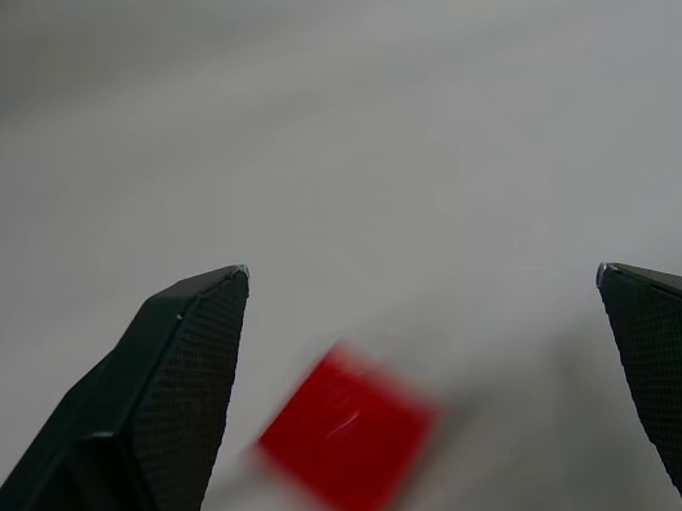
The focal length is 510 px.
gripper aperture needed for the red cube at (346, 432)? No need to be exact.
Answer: 3 cm
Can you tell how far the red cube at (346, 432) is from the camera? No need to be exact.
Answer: 10 cm
